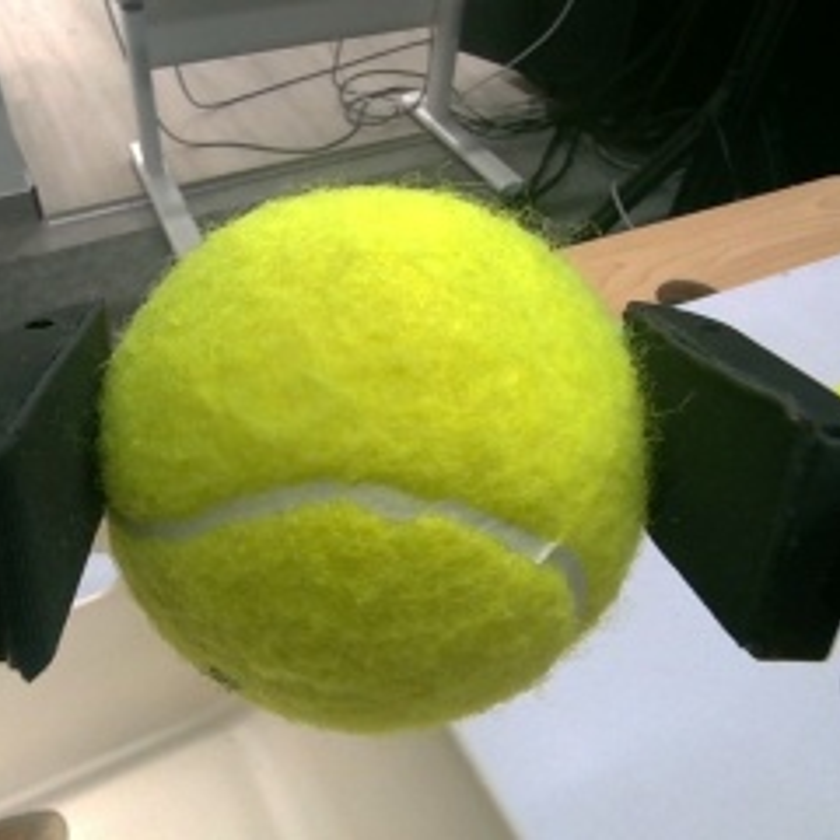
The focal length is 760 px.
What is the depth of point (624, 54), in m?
1.706
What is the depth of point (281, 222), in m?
0.094
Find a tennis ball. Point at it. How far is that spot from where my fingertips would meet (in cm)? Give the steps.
Where the fingertips would meet: pixel (347, 386), depth ~ 10.8 cm
Tennis ball: pixel (372, 432), depth ~ 8.1 cm
Ahead = object depth - fingertip depth = 8.1 - 10.8 = -2.7 cm
Right of the fingertips ~ 0.2 cm
Down from the fingertips ~ 0.6 cm
Distance = sqrt(ahead**2 + right**2 + down**2) = sqrt((-2.7)**2 + 0.2**2 + 0.6**2) = 2.8 cm
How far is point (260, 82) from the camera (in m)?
2.233
